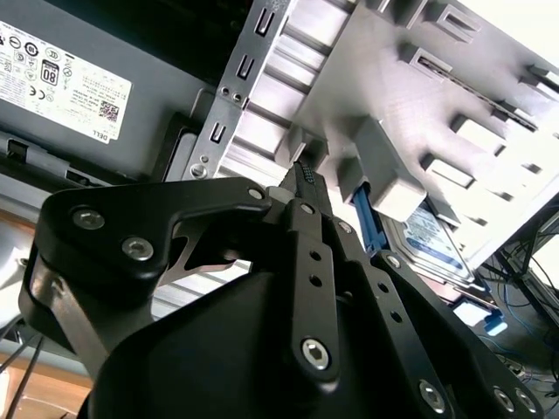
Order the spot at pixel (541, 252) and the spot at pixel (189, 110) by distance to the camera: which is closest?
The spot at pixel (189, 110)
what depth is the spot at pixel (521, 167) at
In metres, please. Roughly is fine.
0.37 m
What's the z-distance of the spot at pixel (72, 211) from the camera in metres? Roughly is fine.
0.07 m
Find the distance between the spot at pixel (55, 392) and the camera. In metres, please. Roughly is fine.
0.84 m
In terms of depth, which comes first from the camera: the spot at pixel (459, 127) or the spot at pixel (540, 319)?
The spot at pixel (459, 127)
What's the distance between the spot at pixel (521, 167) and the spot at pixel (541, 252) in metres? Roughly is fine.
1.14 m
